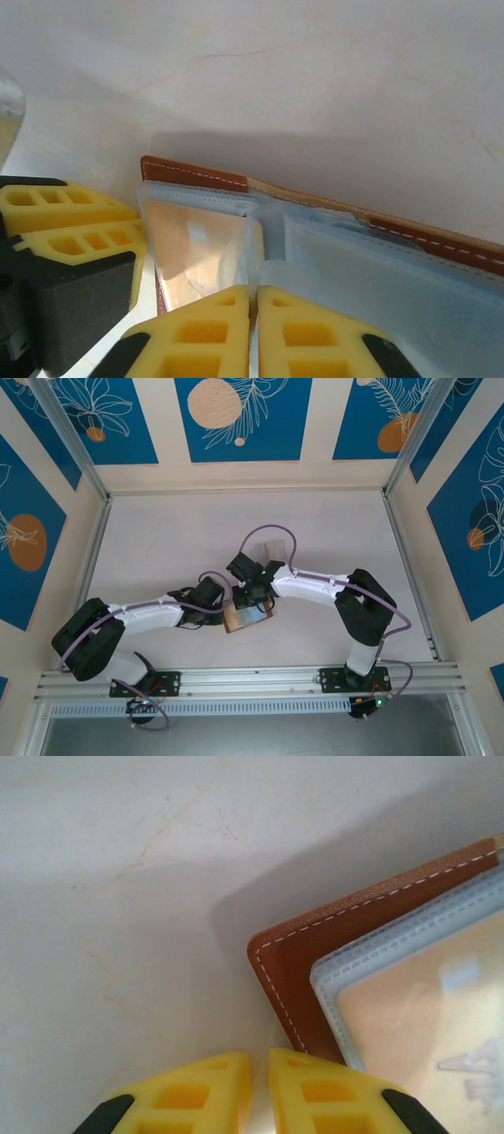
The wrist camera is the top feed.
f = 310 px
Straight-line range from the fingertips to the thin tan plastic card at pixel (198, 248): 45 mm.
